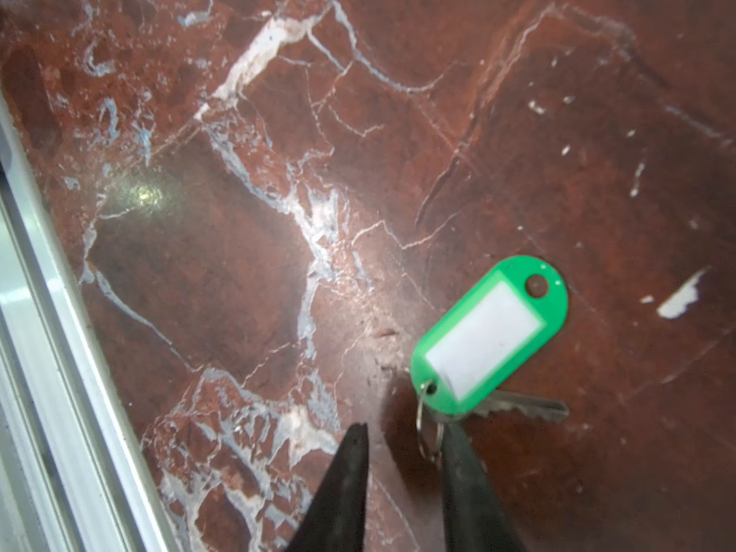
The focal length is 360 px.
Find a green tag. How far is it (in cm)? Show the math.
Location: (503, 320)
Edges: (422, 397), (555, 270)
Size in the image = sqrt((555 - 422)^2 + (397 - 270)^2) = 184 px
Physical size ≈ 4.9 cm
Distance = focal length * physical size / size in the image = 360 * 4.9 / 184 = 9.6 cm
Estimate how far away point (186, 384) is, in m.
0.129
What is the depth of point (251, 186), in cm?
12.3
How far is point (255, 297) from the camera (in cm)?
12.2
